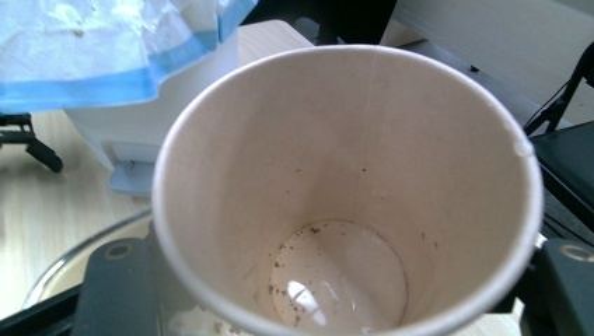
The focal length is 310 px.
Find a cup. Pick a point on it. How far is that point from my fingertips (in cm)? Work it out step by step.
Where the fingertips would meet: at (320, 185), depth ≈ 11.2 cm
Cup: at (350, 153), depth ≈ 14.6 cm
Forward = object depth − fingertip depth = 14.6 − 11.2 = 3.4 cm
Right of the fingertips ≈ 1.7 cm
Down from the fingertips ≈ -1.3 cm
Total distance = √(forward² + right² + down²) = √(3.4² + 1.7² + (-1.3)²) = 4.0 cm
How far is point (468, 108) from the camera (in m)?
0.09
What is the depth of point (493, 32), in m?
1.32
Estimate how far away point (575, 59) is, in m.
1.11
